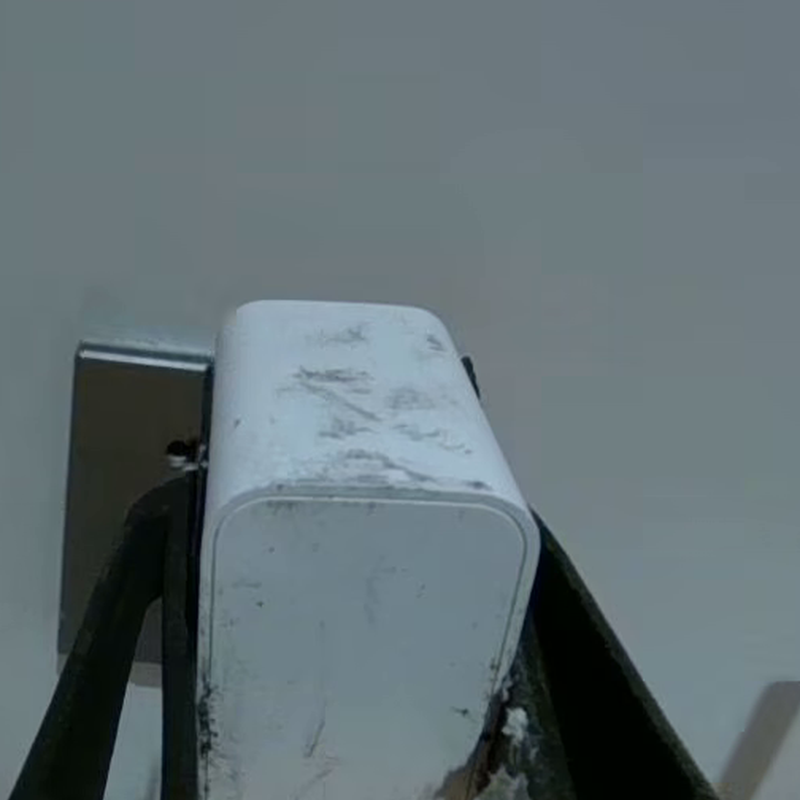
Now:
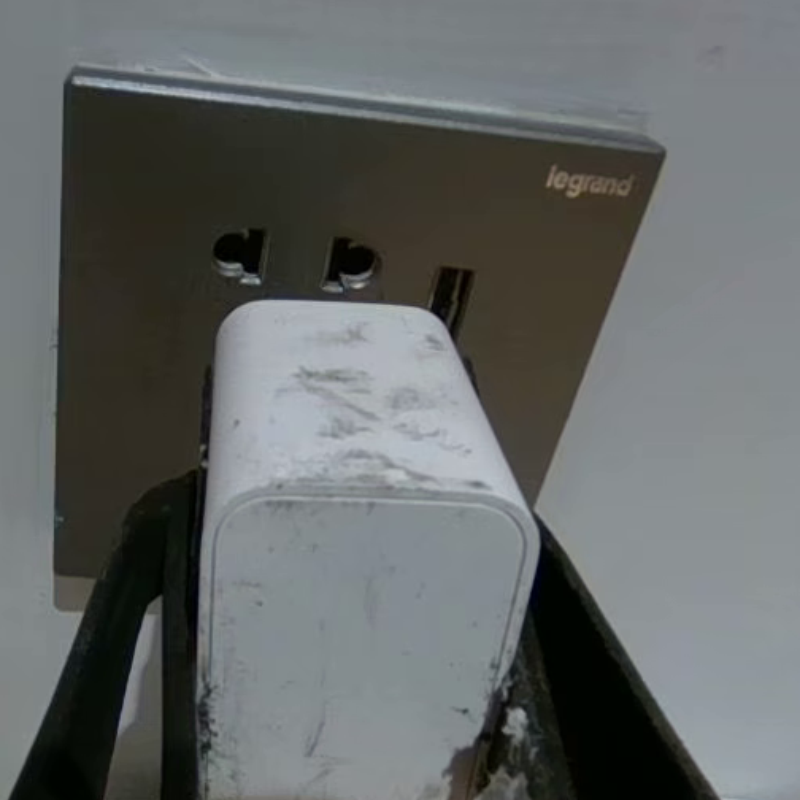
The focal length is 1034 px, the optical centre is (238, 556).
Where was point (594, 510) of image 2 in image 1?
hidden
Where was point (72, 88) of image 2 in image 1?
[79, 358]
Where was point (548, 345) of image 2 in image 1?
hidden
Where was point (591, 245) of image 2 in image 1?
hidden
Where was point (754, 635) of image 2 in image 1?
hidden
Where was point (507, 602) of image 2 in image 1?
on the gripper
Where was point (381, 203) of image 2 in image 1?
hidden
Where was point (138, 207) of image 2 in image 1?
[119, 426]
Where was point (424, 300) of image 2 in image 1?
hidden
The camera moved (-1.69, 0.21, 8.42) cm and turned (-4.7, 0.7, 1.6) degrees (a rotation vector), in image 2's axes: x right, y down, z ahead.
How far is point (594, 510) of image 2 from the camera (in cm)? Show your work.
Match in image 1: hidden, so can't triangulate
Depth by eye ≈ 19.7 cm
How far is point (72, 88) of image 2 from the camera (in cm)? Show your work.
Match in image 1: (79, 358)
Lens distortion: small
Corrected for the turn = (79, 358) rotated by (4.7, -0.7, -1.6) degrees = (56, 273)
Shift in y = 273 - 88 = 185 px
Pixels from centre = 273 - 556 = -283 px
Depth = (focal length × move down - pixels from centre × move ahead) / shift = (1034 × 0.21 - (-283) × 8.42) / 185 = (217.14 - (-2382.86)) / 185 = 2600 / 185 = 14.1 cm
